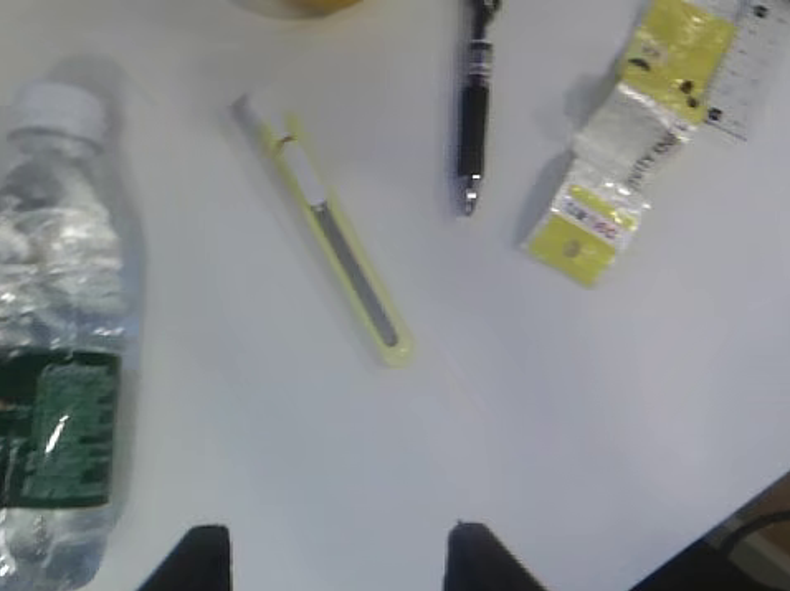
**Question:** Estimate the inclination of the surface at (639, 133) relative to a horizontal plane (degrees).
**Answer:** 62°

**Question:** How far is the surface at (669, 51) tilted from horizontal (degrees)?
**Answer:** 6°

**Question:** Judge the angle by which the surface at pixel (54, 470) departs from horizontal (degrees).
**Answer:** 28°

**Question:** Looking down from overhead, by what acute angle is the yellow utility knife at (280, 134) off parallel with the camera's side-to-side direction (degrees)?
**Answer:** 59°

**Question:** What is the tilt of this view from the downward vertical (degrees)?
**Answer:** 14°

